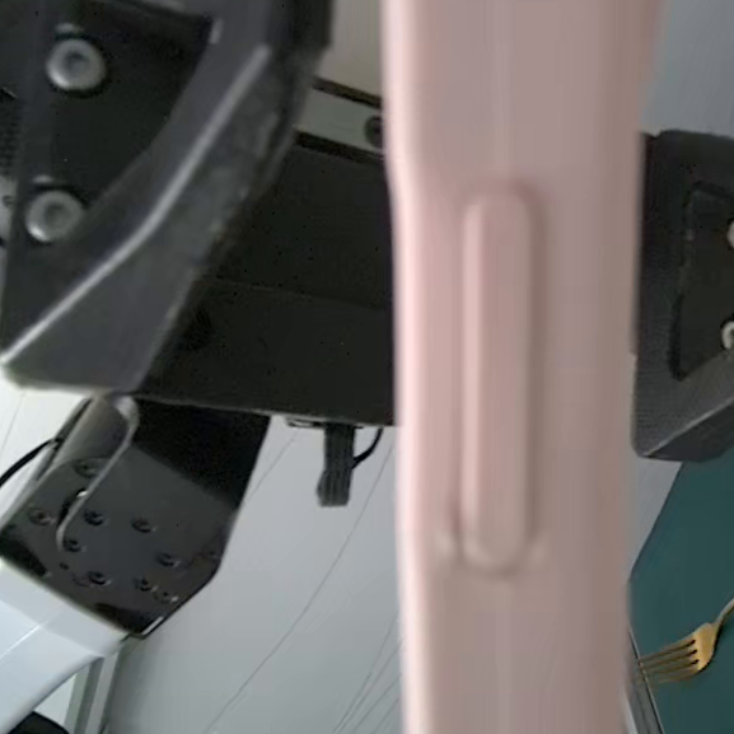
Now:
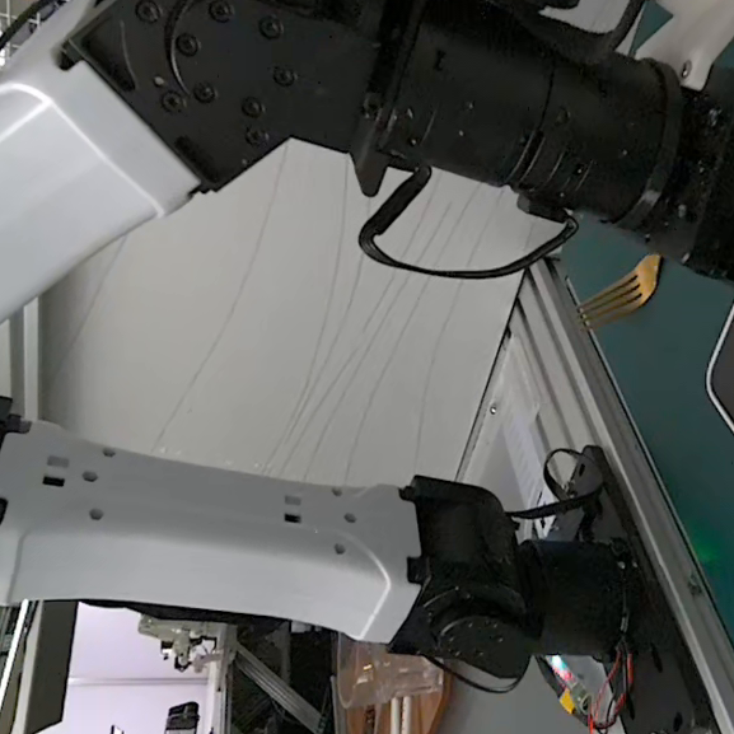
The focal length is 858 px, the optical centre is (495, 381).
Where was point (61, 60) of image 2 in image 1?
moved
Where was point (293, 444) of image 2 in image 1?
out of view
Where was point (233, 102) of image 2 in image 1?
moved
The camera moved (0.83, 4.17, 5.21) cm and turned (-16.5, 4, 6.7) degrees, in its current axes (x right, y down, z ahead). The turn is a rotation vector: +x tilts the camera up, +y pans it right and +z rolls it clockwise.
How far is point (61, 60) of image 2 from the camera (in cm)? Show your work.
In image 1: it moved, so can't triangulate
Estimated depth ≈ 23.5 cm
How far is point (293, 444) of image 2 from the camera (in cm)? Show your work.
In image 1: out of view, so can't triangulate
Estimated depth ≈ 79.8 cm
